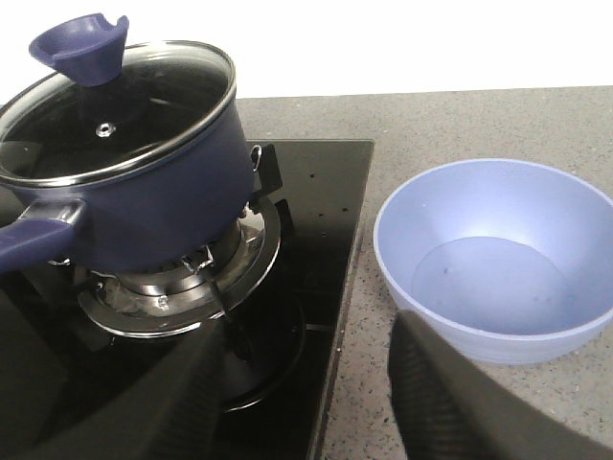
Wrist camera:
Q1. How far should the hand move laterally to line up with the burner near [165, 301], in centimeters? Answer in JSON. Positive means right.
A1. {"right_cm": -10.9}

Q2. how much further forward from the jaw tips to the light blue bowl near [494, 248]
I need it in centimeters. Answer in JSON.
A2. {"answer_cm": 22.1}

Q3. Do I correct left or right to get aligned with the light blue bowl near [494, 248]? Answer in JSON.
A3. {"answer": "right"}

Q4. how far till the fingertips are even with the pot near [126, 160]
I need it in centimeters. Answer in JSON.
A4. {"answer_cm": 15.8}

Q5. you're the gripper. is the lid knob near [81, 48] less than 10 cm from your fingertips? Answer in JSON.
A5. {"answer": false}

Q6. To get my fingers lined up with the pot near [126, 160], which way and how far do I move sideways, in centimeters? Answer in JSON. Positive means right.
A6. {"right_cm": -9.9}

